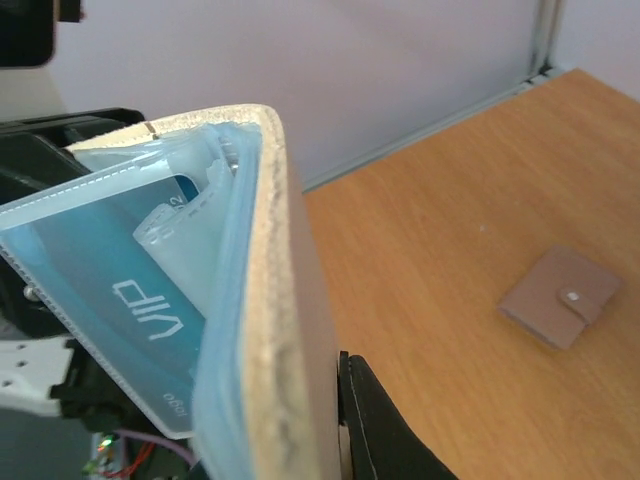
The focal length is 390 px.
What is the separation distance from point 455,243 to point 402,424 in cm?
47.9

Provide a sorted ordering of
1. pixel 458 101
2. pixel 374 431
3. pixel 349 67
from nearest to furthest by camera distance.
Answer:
1. pixel 374 431
2. pixel 349 67
3. pixel 458 101

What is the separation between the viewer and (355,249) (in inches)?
21.71

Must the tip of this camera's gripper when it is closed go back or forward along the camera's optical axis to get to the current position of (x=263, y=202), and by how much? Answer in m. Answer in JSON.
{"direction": "back", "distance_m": 0.023}

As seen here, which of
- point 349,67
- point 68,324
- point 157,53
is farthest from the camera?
point 349,67

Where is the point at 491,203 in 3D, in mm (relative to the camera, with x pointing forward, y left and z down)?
(532, -237, -46)

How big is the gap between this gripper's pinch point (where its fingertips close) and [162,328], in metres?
0.046

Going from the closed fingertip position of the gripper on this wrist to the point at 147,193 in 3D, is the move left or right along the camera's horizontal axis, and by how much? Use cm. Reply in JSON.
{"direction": "left", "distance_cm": 4.0}

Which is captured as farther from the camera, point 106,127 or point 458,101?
point 458,101

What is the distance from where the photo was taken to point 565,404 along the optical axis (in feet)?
1.228

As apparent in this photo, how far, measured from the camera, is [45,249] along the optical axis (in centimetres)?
9.5

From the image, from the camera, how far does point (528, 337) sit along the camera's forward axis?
1.376 ft

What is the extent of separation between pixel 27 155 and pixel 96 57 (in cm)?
44.9

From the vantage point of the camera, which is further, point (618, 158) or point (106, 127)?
point (618, 158)

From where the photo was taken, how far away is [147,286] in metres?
0.102

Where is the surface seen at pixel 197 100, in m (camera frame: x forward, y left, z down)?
(0.548, 0.167, -0.191)

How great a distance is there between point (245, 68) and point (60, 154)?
473mm

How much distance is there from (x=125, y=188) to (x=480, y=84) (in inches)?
28.92

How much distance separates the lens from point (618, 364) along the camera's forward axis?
38.1 centimetres

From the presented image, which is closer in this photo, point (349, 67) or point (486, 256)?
point (486, 256)

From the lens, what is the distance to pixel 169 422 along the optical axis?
0.131 meters

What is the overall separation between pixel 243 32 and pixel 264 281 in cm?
52.8

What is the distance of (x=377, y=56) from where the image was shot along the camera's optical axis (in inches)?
23.28

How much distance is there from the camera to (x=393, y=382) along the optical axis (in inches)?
16.96

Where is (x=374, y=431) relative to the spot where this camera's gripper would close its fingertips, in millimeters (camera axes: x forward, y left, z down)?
(-35, -8, -4)

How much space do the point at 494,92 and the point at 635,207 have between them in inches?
13.34

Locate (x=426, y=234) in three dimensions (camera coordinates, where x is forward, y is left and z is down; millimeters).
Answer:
(533, -148, -4)
